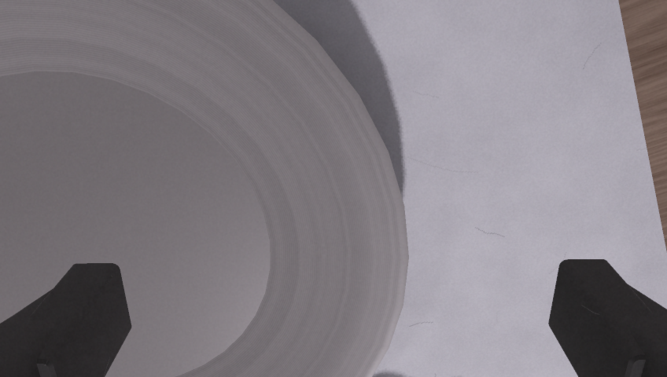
The plate at (200, 185) sits on which side of the fingers, left or right?
Answer: Left
in gripper-cam coordinates, is point (70, 72) an up move or a down move?
Answer: Up
How far left or right should I steer the arm to line up with point (70, 72)? Round it.
Answer: Left by 4 in
What's the planar correction from the current tool axis to point (308, 78)? Round it.
Answer: Left by 0 in / up by 1 in
Distance the end effector must still advance to come level with the plate at (200, 185)? Round it.
Answer: 4 in
Relative to my fingertips, how far to the side is point (657, 178)? Round it.
Answer: Right by 5 in
Along the gripper's pointing direction, how far is the fingertip plane from point (657, 178)? Round it.
Answer: 4 in
Along the approach vector, what's the offset from the TCP to point (70, 72)? Round it.
Answer: 4 in
